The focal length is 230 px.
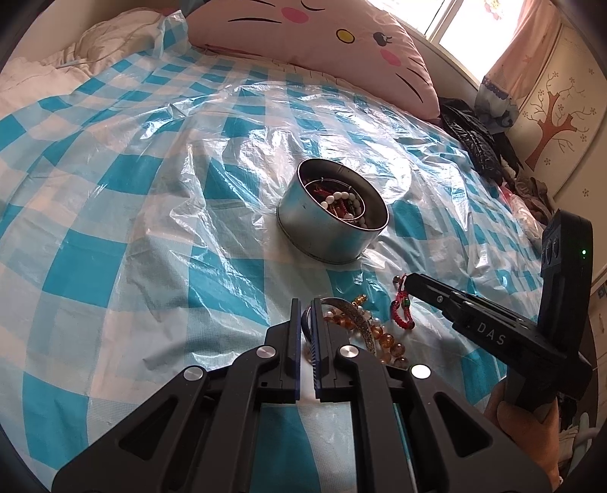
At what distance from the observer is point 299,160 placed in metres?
0.279

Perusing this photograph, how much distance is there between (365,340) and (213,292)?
0.370 ft

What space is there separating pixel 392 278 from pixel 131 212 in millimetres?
248

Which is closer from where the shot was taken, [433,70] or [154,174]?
[154,174]

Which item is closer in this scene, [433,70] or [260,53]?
[260,53]

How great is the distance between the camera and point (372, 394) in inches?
2.23

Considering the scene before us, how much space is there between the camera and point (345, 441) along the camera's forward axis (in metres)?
0.092

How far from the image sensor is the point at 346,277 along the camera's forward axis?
7.85 inches

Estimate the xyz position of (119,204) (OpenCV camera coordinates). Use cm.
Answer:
(-15.3, -3.6, 15.1)

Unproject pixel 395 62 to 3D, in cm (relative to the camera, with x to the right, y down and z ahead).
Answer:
(35.9, -70.8, 63.5)

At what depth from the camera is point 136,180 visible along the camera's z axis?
0.565ft

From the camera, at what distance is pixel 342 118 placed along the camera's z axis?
0.476 metres

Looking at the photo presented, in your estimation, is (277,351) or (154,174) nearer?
(277,351)

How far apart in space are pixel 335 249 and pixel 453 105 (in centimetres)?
122.7

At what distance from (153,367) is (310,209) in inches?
5.93

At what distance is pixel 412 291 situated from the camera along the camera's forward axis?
0.572 feet

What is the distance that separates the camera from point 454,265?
0.258m

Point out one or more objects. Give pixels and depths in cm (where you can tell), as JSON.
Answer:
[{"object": "window", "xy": [466, 22]}, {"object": "pink curtain", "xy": [520, 52]}, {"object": "pink cat-face pillow", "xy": [314, 34]}, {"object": "tree decal", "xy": [558, 125]}, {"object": "bed", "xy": [113, 212], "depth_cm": 14.4}]
